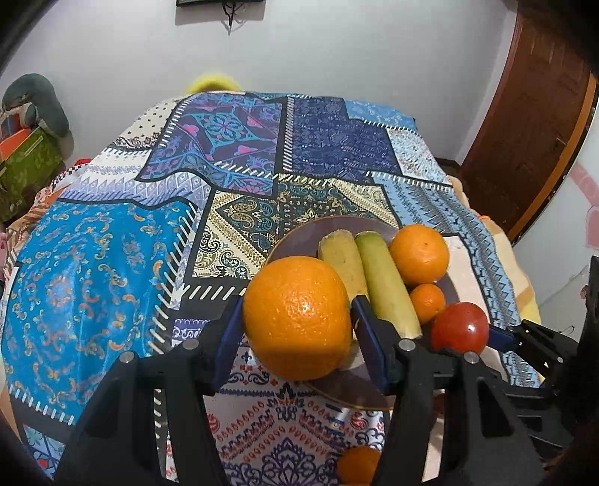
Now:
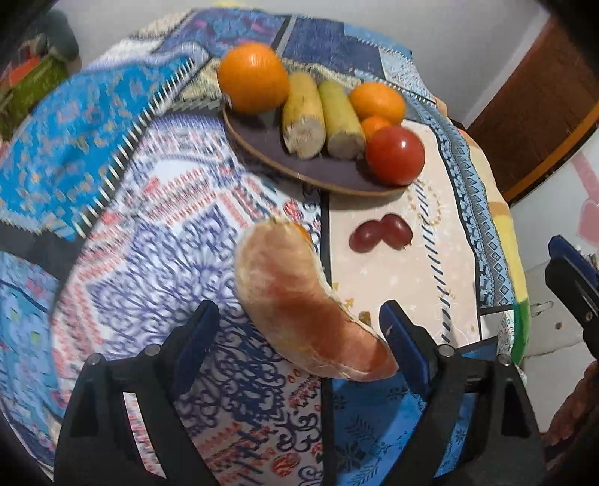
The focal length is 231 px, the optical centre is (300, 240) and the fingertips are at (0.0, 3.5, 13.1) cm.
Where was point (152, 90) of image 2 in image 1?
[156, 271]
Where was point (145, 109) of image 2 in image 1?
[157, 306]
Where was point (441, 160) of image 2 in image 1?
[475, 282]
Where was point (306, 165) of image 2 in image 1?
[361, 373]
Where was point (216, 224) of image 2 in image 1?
[293, 453]
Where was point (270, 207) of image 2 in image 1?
[338, 426]
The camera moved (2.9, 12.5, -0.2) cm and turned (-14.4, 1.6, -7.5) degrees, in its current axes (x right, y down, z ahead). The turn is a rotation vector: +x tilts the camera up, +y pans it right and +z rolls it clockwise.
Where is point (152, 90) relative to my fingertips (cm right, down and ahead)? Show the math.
Match in image 1: (156, 271)
Lens distortion: too large to triangulate
Depth ≈ 16.6 cm
Right of the camera ≈ -15.5 cm
Down from the camera ≈ -15.8 cm
Offset = (right, down, depth) - fingertips = (-15.5, -15.8, 16.6) - (0.0, 3.5, 13.1) = (-15.5, -19.3, 3.5) cm
Between the fingers? no
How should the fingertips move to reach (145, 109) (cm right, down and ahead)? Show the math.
Match in image 1: (157, 306)
Lens distortion: too large to triangulate
Depth ≈ 15.9 cm
Right of the camera ≈ -15.0 cm
Down from the camera ≈ -12.8 cm
Offset = (right, down, depth) - fingertips = (-15.0, -12.8, 15.9) - (0.0, 3.5, 13.1) = (-15.0, -16.3, 2.8) cm
Between the fingers? no
